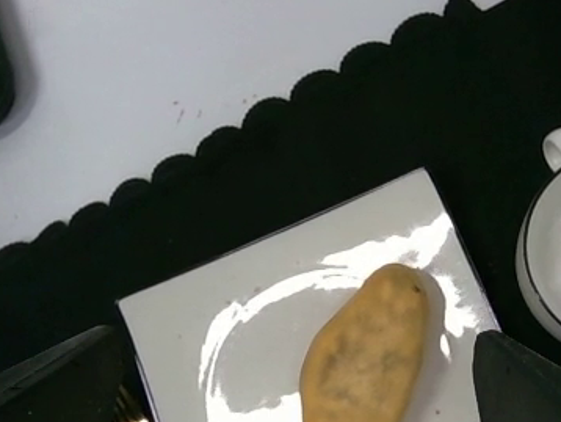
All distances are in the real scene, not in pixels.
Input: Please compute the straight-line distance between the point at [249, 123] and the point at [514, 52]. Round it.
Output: They're about 17 cm apart.
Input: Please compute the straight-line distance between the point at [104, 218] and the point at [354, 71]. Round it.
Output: They're about 20 cm apart.
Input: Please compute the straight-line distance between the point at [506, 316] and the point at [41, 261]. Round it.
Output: They're about 32 cm apart.
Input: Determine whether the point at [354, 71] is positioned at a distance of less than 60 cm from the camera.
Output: Yes.
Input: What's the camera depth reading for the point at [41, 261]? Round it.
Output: I'd say 45 cm.
